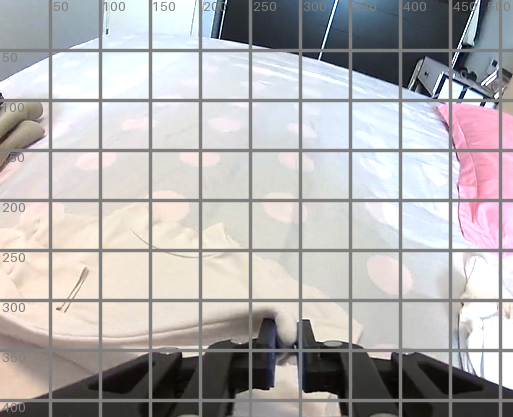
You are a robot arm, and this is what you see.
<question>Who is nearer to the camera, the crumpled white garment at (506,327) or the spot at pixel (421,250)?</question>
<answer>The crumpled white garment at (506,327).</answer>
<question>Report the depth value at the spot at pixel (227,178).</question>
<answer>54.8cm.</answer>
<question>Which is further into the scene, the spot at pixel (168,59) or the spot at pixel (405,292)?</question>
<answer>The spot at pixel (168,59).</answer>
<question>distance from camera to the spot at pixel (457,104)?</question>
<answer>101.9cm.</answer>
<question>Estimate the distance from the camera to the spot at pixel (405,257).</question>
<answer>47.1cm.</answer>
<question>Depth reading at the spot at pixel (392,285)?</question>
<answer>42.2cm.</answer>
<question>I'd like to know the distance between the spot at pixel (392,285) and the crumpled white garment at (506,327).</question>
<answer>17.0cm.</answer>
